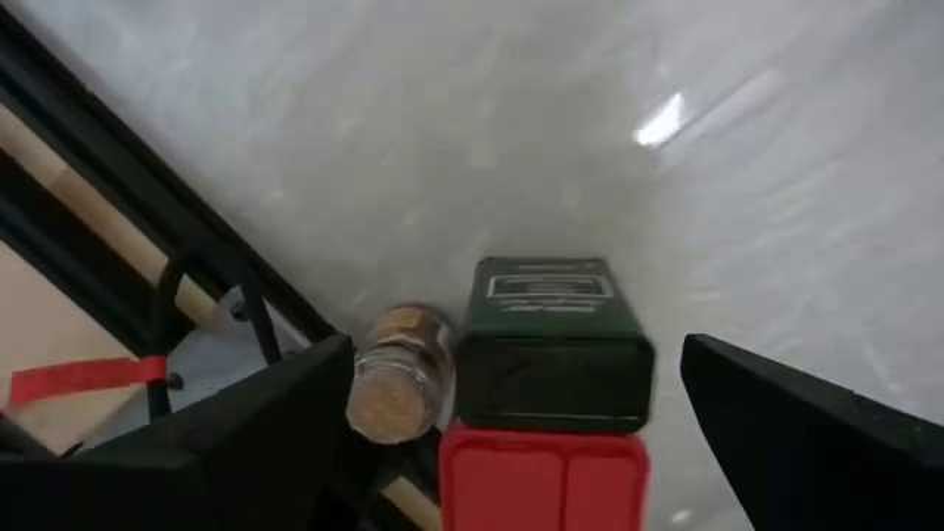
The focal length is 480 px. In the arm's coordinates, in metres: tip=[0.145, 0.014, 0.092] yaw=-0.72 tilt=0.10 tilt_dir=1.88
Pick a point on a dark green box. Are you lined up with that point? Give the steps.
Dark green box: pixel (555, 359)
Going straight down, the gripper lands at: (520, 240)
Offset right in the picture ~ 0.010 m
Offset up in the picture ~ -0.018 m
Picture right, in the arm's axes = (cos(yaw), sin(yaw)) = (cos(-0.72), sin(-0.72)) = (0.752, -0.659)
Picture up, in the arm's axes = (-sin(yaw), cos(yaw)) = (0.659, 0.752)
Move = offset right * picture right + offset up * picture up = 0.010 * (0.752, -0.659) + (-0.018) * (0.659, 0.752) = (-0.004, -0.020) m
New position = tip + move = (0.145, 0.014) + (-0.004, -0.020) = (0.141, -0.006) m
Distance to move = sqrt((-0.004)**2 + (-0.020)**2) = 0.02040 m
Lined up (within 0.02 m)? 0.02040 >= 0.02, so no
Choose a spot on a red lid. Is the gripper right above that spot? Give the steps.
Red lid: pixel (536, 481)
Going straight down, the gripper lands at: (520, 240)
Offset right in the picture ~ 0.006 m
Offset up in the picture ~ -0.063 m
Picture right, in the arm's axes = (cos(yaw), sin(yaw)) = (cos(-0.72), sin(-0.72)) = (0.752, -0.659)
Picture up, in the arm's axes = (-sin(yaw), cos(yaw)) = (0.659, 0.752)
Move = offset right * picture right + offset up * picture up = 0.006 * (0.752, -0.659) + (-0.063) * (0.659, 0.752) = (-0.037, -0.051) m
New position = tip + move = (0.145, 0.014) + (-0.037, -0.051) = (0.108, -0.037) m
Distance to move = sqrt((-0.037)**2 + (-0.051)**2) = 0.063 m
Lined up (within 0.02 m)? 0.063 >= 0.02, so no
